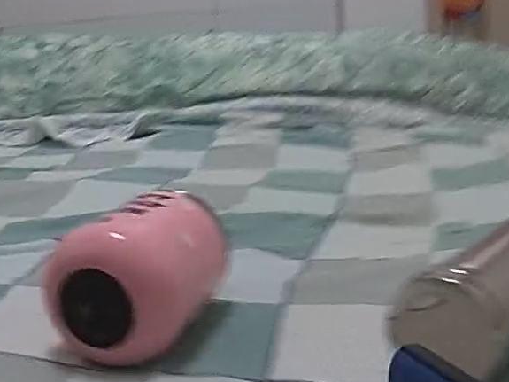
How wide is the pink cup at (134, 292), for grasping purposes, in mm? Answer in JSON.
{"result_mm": 79}
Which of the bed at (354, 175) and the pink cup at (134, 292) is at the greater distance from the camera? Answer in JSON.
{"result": "bed"}
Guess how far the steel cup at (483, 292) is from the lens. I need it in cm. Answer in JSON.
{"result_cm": 28.9}
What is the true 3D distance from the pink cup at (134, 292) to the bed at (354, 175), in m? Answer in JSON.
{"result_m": 0.505}
